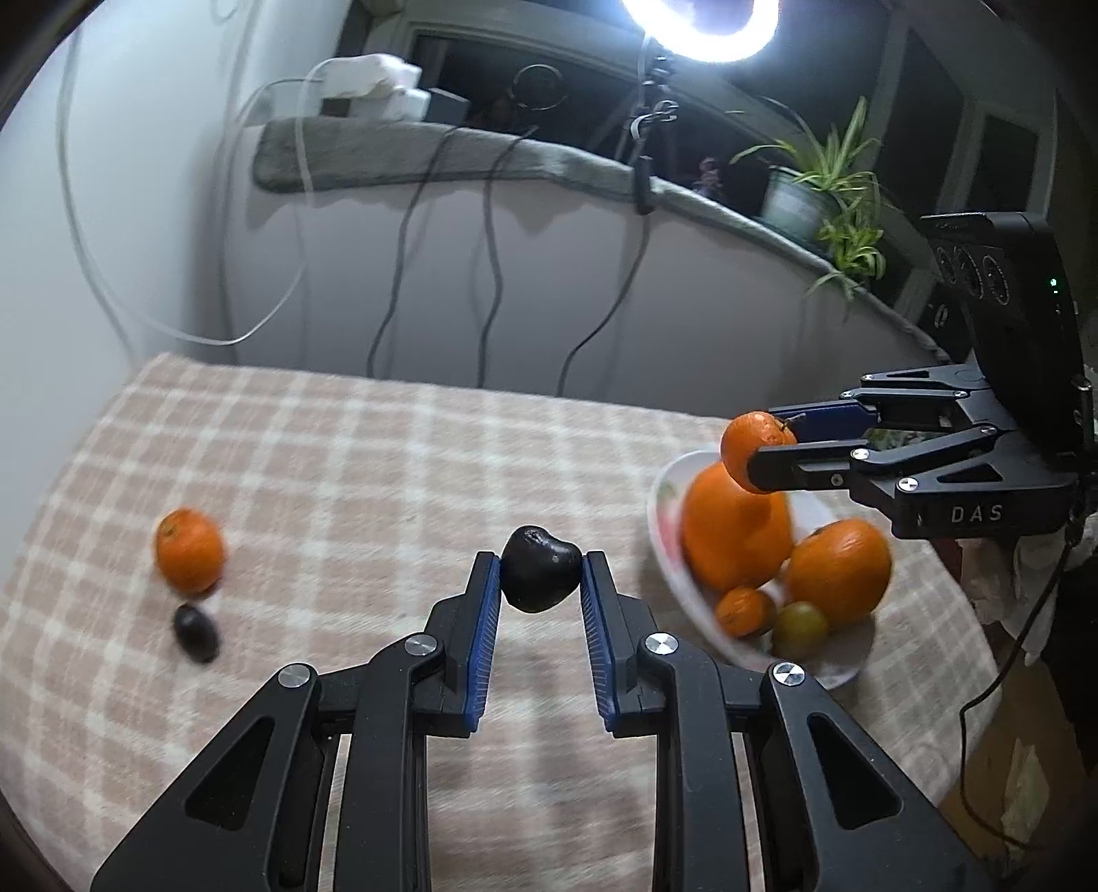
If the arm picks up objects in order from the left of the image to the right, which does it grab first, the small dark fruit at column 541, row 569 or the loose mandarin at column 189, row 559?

The loose mandarin.

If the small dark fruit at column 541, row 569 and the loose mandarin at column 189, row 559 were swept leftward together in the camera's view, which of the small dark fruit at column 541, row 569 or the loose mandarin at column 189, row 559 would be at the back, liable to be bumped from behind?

The small dark fruit.

